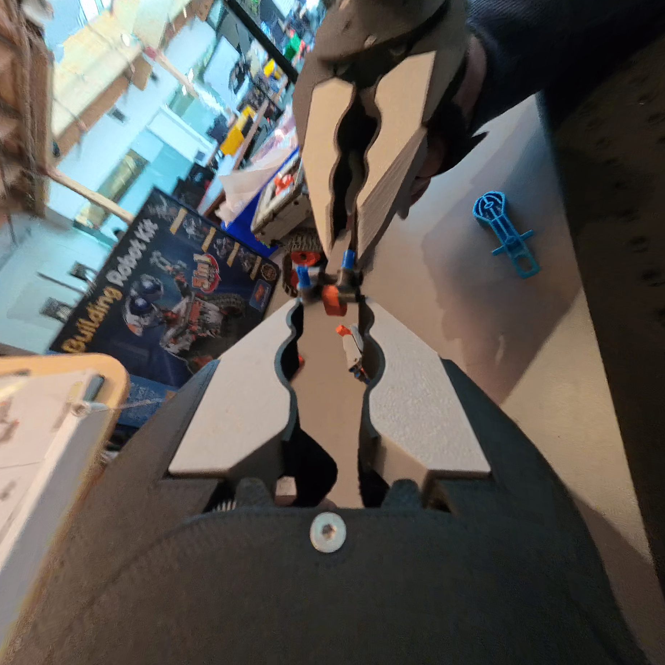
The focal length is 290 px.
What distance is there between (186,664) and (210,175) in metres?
4.165

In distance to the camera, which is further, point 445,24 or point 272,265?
point 272,265

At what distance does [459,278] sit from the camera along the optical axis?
0.815ft

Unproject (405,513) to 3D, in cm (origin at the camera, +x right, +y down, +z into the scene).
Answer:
(1.3, 3.2, 5.2)

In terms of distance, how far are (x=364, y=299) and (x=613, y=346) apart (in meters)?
0.129

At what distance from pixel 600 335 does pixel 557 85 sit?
213 millimetres

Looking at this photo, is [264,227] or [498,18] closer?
[498,18]

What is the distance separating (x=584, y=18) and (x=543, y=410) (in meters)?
0.240

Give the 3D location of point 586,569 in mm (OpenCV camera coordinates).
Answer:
(42, 39, 49)

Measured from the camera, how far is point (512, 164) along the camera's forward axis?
0.260 meters

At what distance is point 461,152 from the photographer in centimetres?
16.3

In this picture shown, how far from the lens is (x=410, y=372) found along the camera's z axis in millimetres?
89

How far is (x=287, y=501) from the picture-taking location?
0.373ft

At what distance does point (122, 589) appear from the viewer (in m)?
0.043

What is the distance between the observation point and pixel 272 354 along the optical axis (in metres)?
0.095

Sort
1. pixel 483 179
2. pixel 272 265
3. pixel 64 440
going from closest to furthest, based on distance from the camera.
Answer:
1. pixel 64 440
2. pixel 483 179
3. pixel 272 265

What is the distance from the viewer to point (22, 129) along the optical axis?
4442mm

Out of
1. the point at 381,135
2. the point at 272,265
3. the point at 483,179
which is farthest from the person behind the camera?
the point at 272,265

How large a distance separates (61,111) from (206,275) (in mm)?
6946

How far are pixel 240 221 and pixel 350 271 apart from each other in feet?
1.598

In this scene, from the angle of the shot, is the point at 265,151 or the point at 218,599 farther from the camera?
the point at 265,151

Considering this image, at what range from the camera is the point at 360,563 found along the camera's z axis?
4.6 centimetres

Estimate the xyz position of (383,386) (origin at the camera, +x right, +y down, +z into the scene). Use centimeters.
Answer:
(1.5, 1.5, 8.3)
